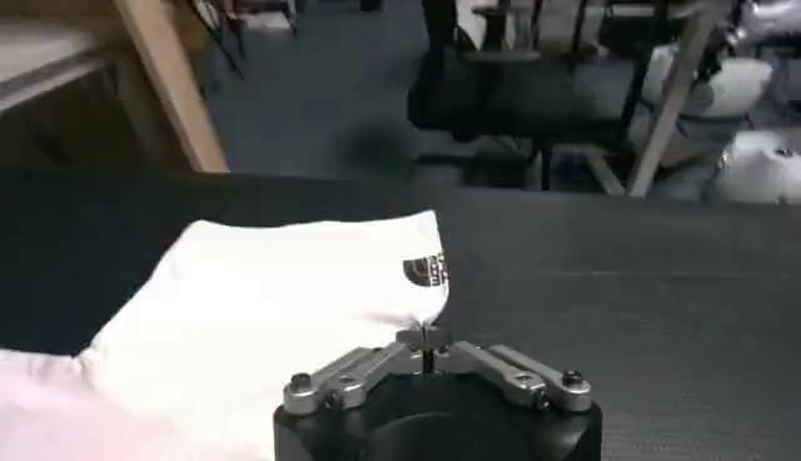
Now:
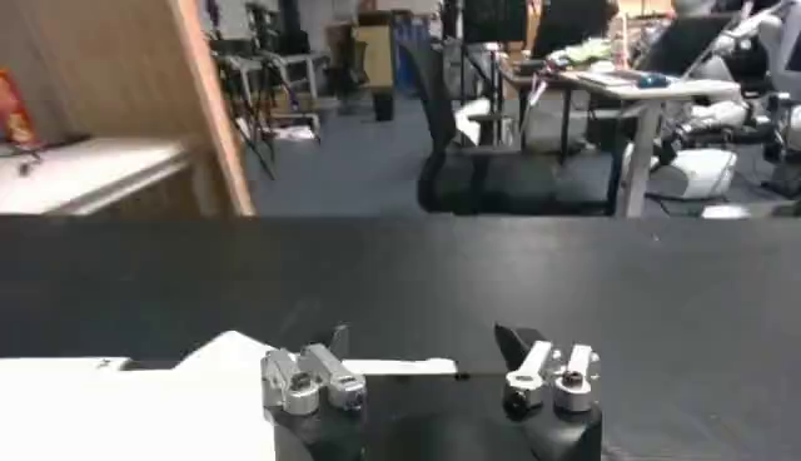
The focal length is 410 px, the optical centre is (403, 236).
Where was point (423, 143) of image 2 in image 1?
[417, 38]
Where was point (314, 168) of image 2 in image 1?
[291, 66]
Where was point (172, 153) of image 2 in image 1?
[73, 49]
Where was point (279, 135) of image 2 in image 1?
[249, 23]
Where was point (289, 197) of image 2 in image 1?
[262, 101]
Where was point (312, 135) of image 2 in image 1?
[287, 25]
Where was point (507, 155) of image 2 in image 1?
[520, 64]
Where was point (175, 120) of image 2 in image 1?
[90, 0]
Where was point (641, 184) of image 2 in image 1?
[675, 107]
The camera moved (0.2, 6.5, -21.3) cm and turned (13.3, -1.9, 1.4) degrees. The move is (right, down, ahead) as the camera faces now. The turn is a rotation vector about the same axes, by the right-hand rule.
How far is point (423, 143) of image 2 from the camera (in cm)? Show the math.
Same point in image 1: (417, 38)
Lens distortion: small
With the camera's turn undone = (417, 38) rotated by (-13.3, 1.9, -1.4) degrees = (426, 145)
Shift in x = 426 - 423 = 3 px, too small to triangulate
Depth ≈ 412.0 cm
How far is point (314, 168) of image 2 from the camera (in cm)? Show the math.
Same point in image 1: (291, 66)
Lens distortion: small
With the camera's turn undone = (291, 66) rotated by (-13.3, 1.9, -1.4) degrees = (309, 173)
Shift in x = 309 - 314 = -5 px, too small to triangulate
Depth ≈ 358.8 cm
